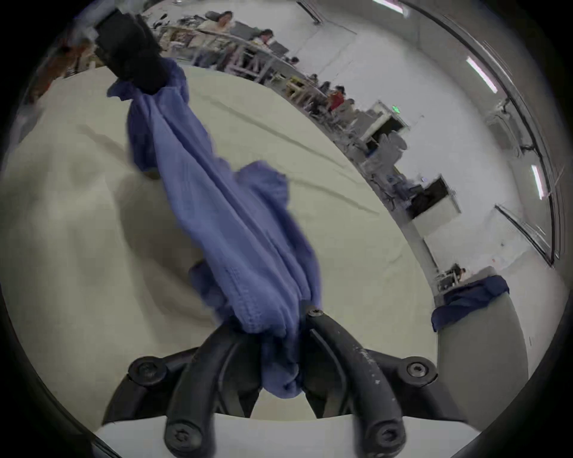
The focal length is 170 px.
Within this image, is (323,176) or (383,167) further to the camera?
(383,167)

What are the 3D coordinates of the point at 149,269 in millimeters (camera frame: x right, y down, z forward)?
(-143, 42, 135)

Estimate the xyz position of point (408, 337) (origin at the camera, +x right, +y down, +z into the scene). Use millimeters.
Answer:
(368, 327, 355)

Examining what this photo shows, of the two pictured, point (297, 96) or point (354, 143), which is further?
point (297, 96)

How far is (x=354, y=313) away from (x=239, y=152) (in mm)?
391

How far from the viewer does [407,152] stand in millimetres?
4694

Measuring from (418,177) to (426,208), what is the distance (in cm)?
126.9

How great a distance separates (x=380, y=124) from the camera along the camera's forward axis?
4866 mm

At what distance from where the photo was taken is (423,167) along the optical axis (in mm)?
4541

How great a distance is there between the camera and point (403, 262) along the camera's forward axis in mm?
624

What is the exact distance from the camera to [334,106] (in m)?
3.43

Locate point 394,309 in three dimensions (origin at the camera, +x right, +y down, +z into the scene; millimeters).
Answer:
(298, 221, 375)

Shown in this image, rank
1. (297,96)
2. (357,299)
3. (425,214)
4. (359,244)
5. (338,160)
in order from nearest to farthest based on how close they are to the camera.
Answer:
(357,299) → (359,244) → (338,160) → (297,96) → (425,214)

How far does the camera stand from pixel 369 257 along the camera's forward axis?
0.42 metres

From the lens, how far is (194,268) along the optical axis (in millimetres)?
163

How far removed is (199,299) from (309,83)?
5499 mm

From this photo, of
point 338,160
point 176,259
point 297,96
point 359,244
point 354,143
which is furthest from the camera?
point 297,96

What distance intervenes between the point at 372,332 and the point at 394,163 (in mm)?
2643

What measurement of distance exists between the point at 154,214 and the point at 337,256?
0.32 metres

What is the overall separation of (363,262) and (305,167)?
304 mm

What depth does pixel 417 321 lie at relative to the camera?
1.449 feet

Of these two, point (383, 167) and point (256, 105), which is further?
point (383, 167)

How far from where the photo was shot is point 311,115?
3961 mm
